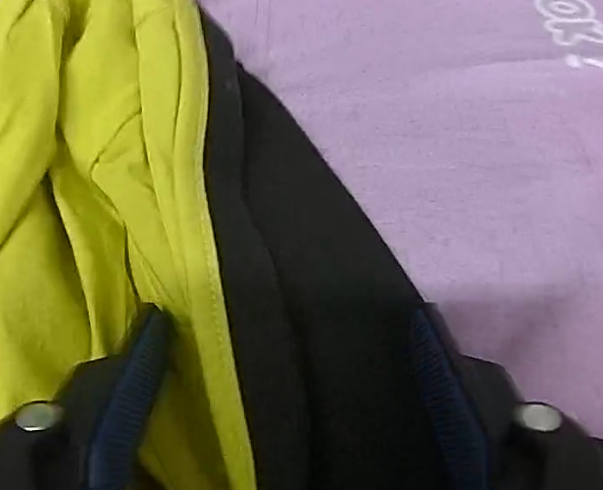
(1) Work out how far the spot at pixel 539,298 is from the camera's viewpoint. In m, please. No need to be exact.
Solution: It's roughly 0.12 m from the lens.
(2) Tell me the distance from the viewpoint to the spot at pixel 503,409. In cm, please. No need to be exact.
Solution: It's about 8 cm away.
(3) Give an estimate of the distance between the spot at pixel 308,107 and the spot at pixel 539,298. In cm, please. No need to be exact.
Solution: Looks like 9 cm.
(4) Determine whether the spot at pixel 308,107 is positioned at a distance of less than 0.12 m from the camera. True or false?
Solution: false
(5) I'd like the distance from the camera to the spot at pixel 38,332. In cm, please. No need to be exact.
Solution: About 12 cm.
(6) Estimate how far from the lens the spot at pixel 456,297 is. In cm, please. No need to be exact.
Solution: Its depth is about 13 cm.
